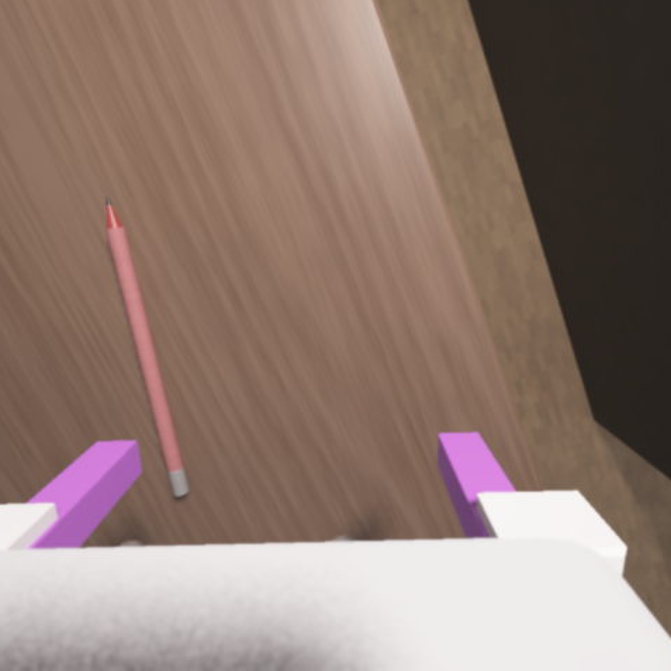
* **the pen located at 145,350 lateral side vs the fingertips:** left
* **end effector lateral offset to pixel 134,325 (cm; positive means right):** -7.7
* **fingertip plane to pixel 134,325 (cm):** 6.9
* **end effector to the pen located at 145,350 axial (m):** 0.069
